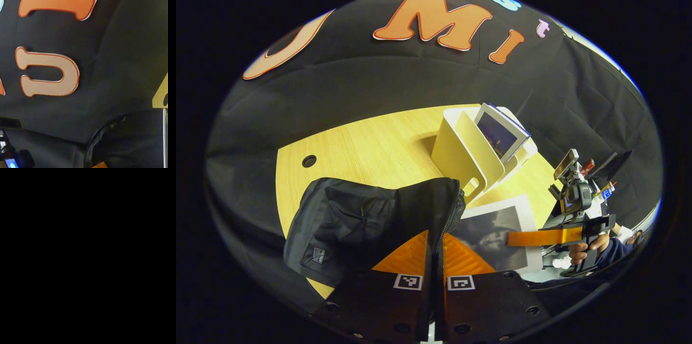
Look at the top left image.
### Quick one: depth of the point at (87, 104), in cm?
90.0 cm

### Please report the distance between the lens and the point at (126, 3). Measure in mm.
510 mm

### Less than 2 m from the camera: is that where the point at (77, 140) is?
yes

